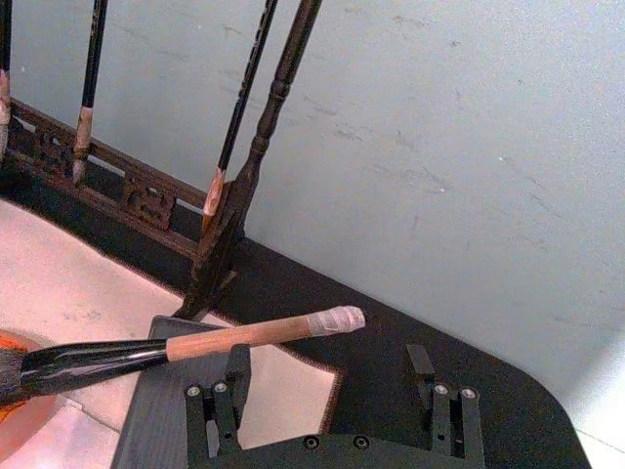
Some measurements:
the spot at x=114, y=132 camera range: 19.6 inches
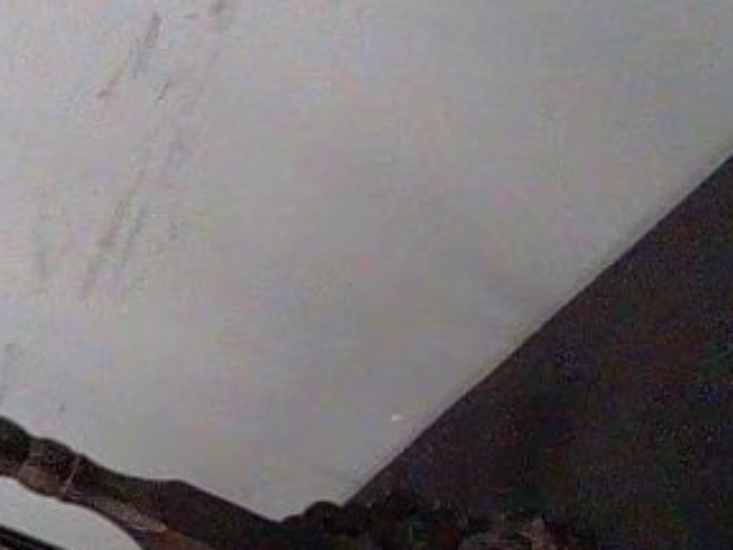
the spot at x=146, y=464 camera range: 19.4 inches
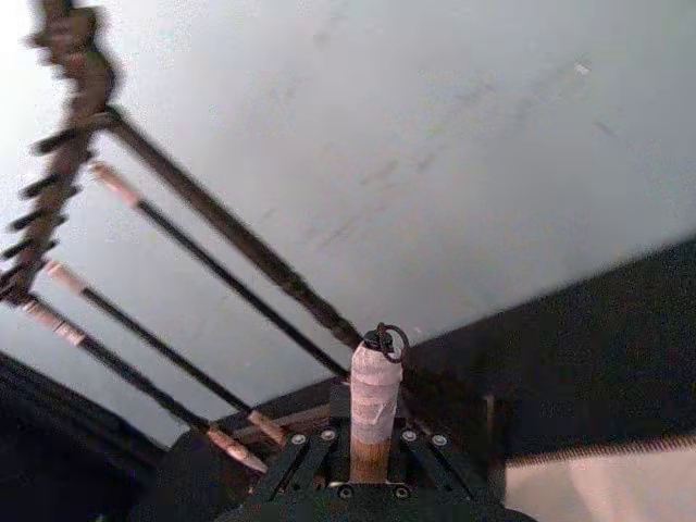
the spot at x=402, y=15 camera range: 11.0 inches
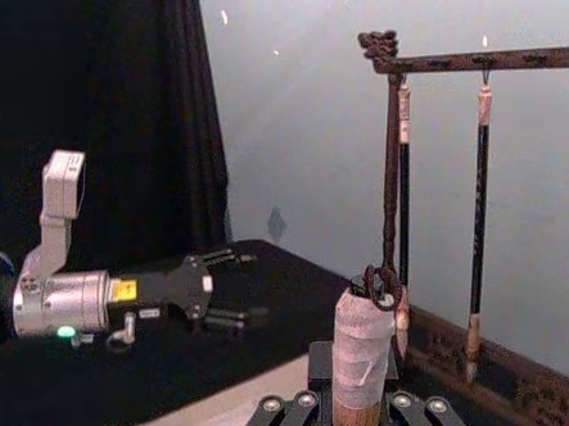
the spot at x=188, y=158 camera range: 43.8 inches
